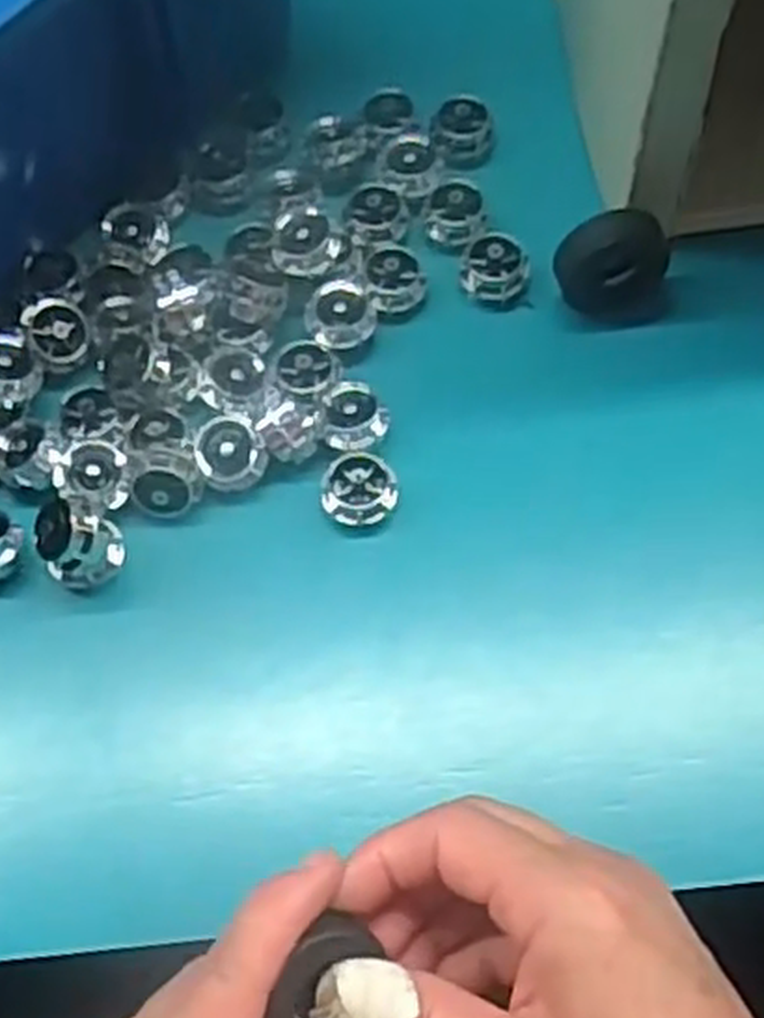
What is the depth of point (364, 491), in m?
0.383
